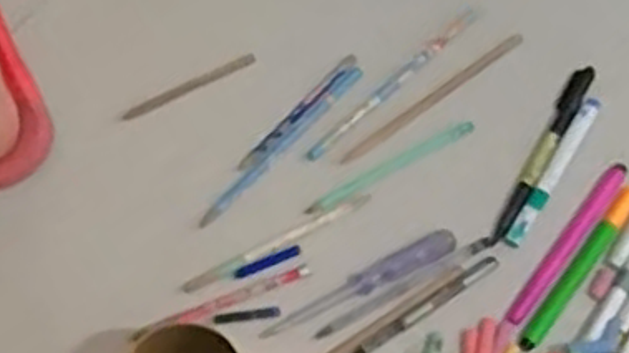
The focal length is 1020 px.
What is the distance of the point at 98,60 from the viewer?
0.796 m

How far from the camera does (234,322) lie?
724 millimetres

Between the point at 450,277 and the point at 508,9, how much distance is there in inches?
8.60

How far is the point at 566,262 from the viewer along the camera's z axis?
72.0cm

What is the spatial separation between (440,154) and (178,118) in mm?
199

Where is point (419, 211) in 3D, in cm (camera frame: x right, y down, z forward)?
(7.6, 2.5, 73.7)

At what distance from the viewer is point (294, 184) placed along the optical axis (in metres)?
0.747

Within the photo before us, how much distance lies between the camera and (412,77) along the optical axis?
77.2cm

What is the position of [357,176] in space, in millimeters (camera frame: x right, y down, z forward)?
(32, 0, 750)

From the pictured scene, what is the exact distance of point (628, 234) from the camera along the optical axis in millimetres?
725

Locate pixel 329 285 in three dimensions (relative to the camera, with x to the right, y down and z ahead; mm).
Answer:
(11, 78, 726)

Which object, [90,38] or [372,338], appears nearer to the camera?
[372,338]

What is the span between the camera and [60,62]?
0.797m

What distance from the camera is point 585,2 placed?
2.583 ft

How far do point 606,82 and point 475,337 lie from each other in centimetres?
21.8

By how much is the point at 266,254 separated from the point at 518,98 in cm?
22.1

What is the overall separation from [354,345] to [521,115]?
211mm

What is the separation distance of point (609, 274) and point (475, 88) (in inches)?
6.63

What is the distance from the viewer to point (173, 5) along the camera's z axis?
80.7 centimetres

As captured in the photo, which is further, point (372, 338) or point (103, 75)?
point (103, 75)
